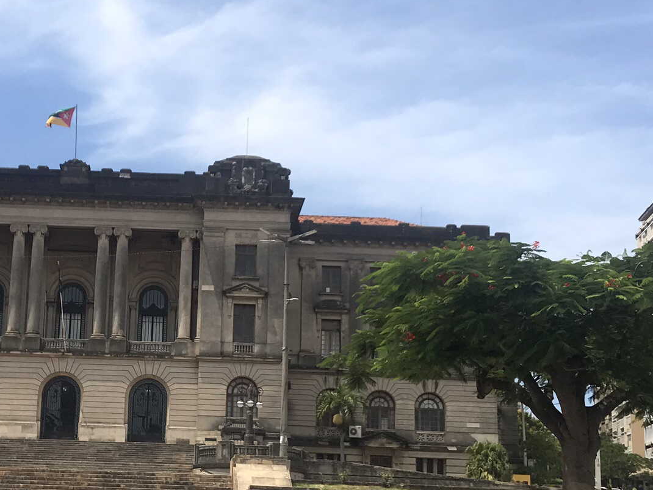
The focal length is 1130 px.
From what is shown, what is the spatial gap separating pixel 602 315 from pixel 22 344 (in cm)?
4057

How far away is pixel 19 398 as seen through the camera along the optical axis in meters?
54.4

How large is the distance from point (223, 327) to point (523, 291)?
3773cm

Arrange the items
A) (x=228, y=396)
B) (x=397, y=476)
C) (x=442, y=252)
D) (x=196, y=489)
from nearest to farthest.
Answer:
(x=442, y=252) < (x=196, y=489) < (x=397, y=476) < (x=228, y=396)

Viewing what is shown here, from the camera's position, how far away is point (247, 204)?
5789 centimetres

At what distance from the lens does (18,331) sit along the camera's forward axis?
55.6 m

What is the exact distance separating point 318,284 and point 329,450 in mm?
9445

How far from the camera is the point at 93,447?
4802cm

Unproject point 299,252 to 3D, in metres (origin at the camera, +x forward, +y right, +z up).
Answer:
(62.33, -1.54, -0.46)

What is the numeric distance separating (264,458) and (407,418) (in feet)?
80.9

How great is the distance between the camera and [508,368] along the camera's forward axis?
2065cm

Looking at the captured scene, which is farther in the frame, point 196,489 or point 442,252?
point 196,489

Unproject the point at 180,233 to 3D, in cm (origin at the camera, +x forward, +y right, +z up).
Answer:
(5848, -764, 59)

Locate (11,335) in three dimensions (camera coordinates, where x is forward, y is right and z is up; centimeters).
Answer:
(5522, -1580, -456)

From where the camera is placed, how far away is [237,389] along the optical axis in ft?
183

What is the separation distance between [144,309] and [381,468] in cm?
1882

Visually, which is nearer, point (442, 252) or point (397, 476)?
point (442, 252)

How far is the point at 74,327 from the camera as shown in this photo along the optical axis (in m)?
59.9

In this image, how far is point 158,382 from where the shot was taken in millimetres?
56177

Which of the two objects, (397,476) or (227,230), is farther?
(227,230)

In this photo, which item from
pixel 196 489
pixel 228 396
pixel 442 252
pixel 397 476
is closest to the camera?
pixel 442 252

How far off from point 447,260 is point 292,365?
4064 cm

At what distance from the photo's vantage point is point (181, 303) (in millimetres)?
57645
